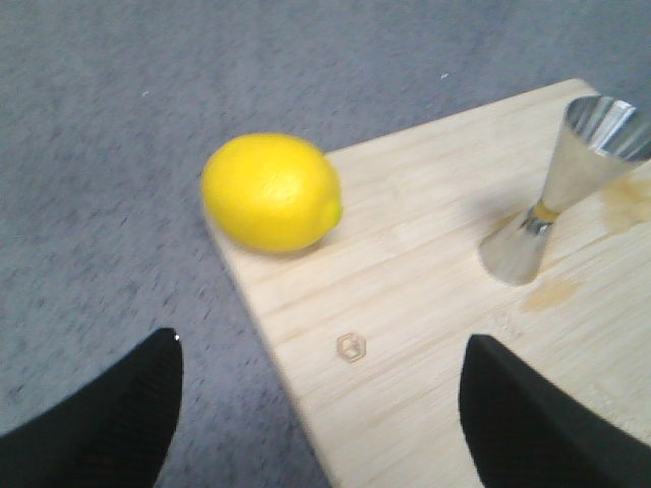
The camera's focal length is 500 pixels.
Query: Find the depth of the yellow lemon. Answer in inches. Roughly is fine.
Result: 11 inches.
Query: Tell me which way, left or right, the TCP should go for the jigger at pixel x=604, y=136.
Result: Right.
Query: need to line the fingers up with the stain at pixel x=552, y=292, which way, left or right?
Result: Right.
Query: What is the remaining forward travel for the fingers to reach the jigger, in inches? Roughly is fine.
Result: 6 inches.
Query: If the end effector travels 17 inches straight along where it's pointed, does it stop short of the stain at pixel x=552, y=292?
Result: Nope.
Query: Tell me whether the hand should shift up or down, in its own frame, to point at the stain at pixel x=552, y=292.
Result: It's down in the gripper's frame.
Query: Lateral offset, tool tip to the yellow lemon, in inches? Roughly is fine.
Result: 1 inch to the left.
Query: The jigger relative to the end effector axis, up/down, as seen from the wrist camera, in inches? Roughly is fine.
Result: 1 inch up.
